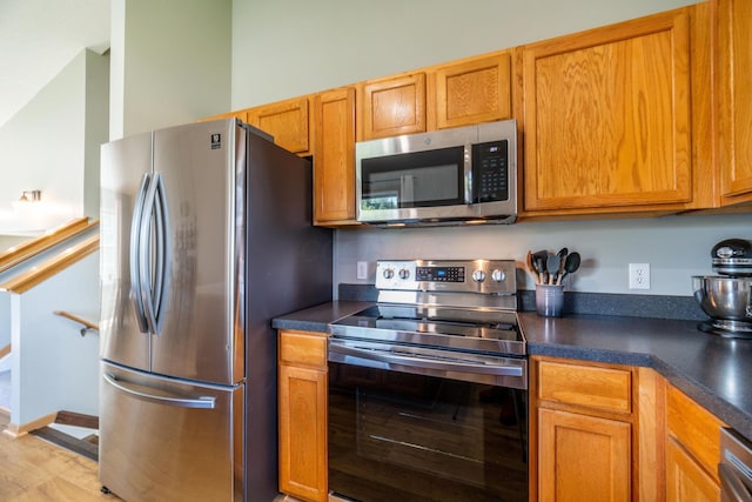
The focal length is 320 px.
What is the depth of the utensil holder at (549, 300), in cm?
151.9
